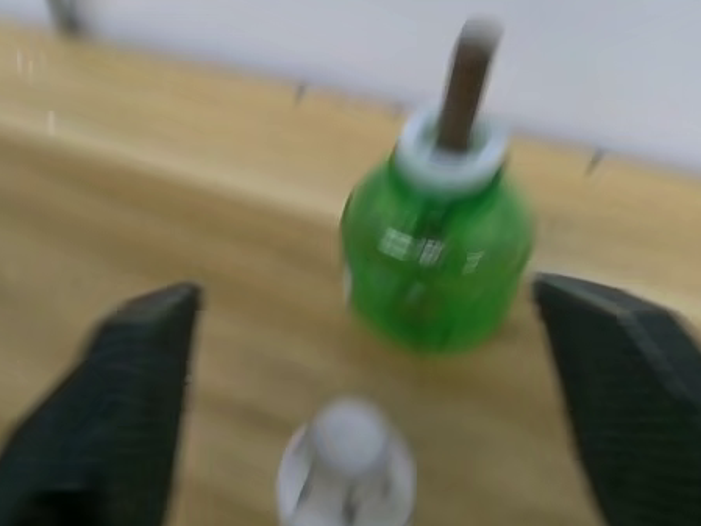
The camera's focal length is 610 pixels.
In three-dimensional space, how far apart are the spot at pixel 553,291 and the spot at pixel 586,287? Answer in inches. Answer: approximately 0.2 inches
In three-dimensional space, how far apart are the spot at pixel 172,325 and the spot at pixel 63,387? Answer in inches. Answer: approximately 0.7 inches
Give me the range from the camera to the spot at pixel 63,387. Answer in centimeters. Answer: approximately 7.4 centimeters
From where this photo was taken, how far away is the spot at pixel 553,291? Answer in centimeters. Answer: approximately 9.7 centimeters
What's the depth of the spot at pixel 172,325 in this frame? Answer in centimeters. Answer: approximately 8.8 centimeters
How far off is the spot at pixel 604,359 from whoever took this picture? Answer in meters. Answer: approximately 0.083 meters
